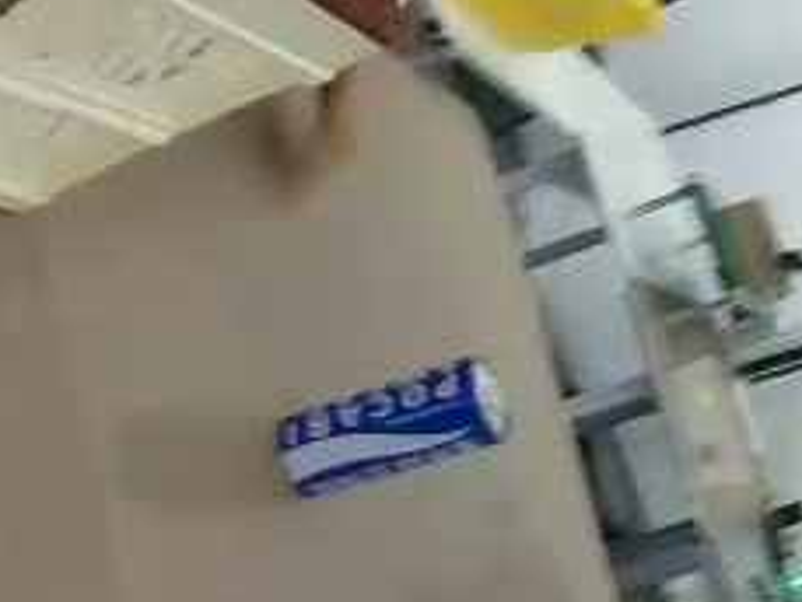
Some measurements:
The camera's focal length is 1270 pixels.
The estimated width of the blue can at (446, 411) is 52 millimeters.
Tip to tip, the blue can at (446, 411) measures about 132 millimeters.
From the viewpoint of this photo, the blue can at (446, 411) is 709 millimeters away.
